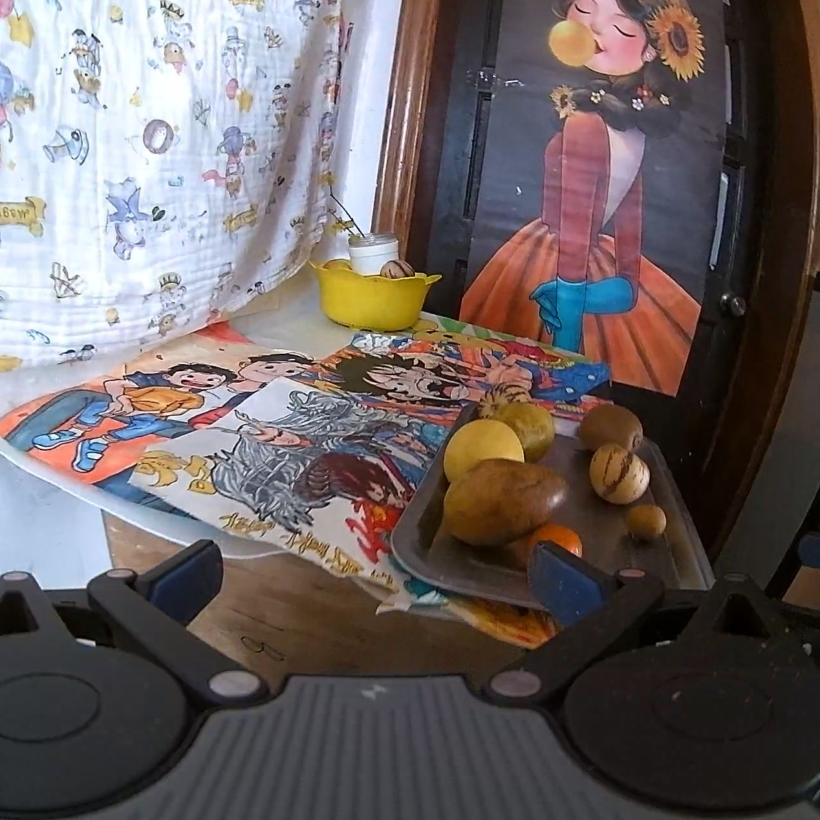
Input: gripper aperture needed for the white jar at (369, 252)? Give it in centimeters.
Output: 7.7
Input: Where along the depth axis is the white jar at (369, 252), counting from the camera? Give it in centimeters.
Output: 71.9
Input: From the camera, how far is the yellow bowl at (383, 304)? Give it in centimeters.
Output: 73.0
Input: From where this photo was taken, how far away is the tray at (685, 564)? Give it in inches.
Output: 10.2
